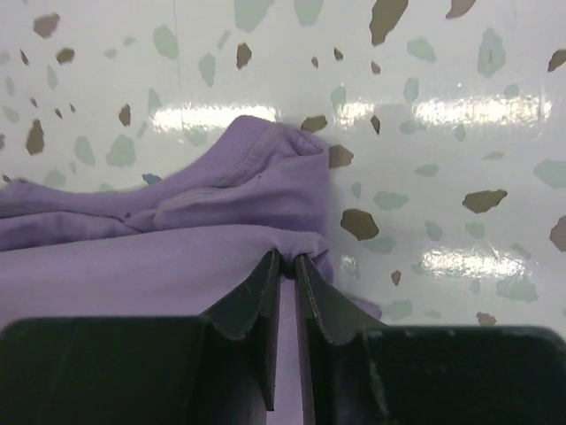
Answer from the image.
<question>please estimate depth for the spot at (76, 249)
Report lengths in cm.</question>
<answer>22.7cm</answer>
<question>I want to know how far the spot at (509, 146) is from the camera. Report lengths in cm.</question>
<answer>16.2cm</answer>
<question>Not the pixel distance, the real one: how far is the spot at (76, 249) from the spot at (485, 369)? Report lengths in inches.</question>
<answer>9.9in</answer>
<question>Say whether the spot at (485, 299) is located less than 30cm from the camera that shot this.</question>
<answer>yes</answer>
